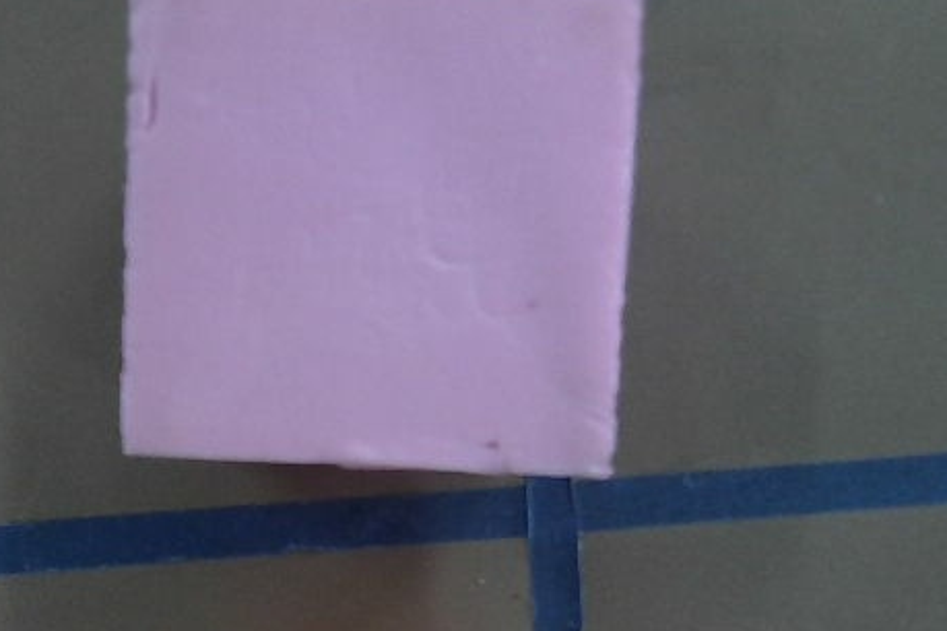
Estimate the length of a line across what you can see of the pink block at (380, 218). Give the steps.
Actual size ≈ 6.1 cm
Edge pixels: (126, 207), (627, 230)
Size in the image = √((627 − 126)² + (230 − 207)²) = 502 px
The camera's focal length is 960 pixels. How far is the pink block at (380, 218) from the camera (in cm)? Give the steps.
Depth = focal length × actual size / size in the image = 960 × 6.1 / 502 = 11.7 cm
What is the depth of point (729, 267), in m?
0.18
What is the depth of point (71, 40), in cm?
17.1
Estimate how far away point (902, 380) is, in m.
0.18
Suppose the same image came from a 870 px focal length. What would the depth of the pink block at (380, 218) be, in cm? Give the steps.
Depth = focal length × actual size / size in the image = 870 × 6.1 / 502 = 10.6 cm
